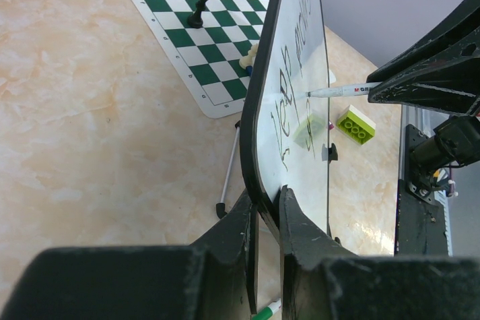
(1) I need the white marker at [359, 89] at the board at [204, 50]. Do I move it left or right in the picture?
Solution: left
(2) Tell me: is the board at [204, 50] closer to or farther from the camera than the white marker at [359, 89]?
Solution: farther
